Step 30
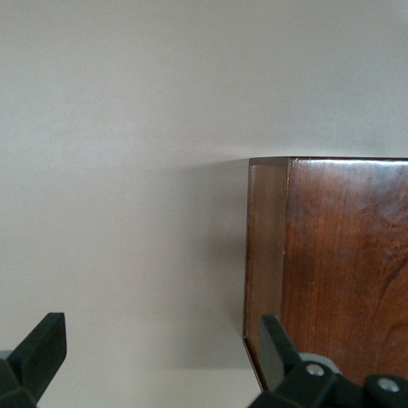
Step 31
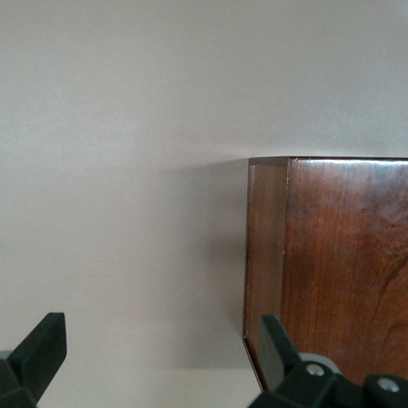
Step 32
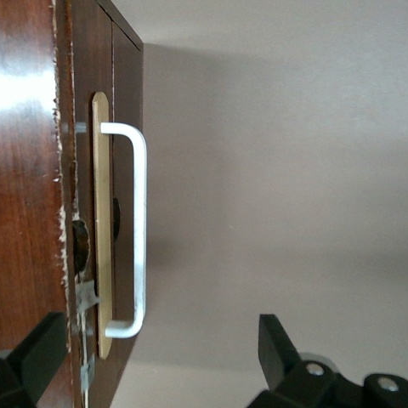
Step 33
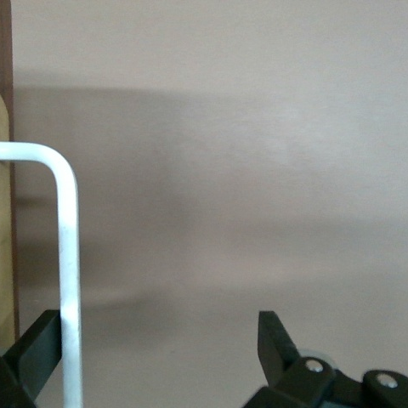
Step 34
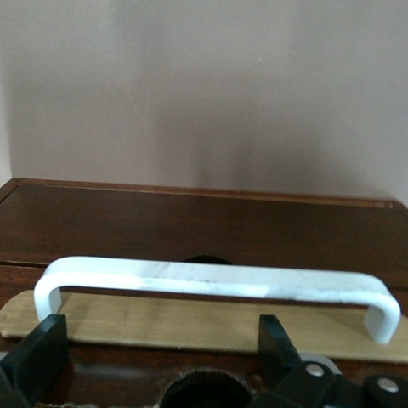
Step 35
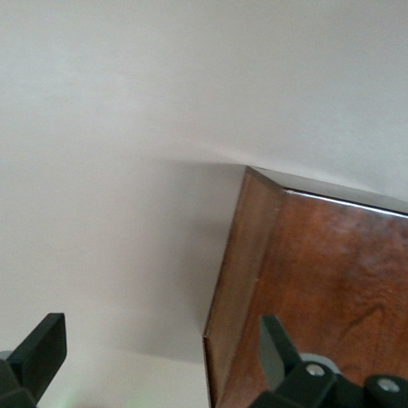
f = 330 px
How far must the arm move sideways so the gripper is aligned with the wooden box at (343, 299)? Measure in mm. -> right: 203 mm
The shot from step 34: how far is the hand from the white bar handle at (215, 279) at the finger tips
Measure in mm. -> around 44 mm
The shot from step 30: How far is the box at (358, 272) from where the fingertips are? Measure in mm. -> around 325 mm
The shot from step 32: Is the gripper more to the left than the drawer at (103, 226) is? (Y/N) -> N
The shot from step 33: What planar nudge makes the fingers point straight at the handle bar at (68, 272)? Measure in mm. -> left: 37 mm and up: 38 mm
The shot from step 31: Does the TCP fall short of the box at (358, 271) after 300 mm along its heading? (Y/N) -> N
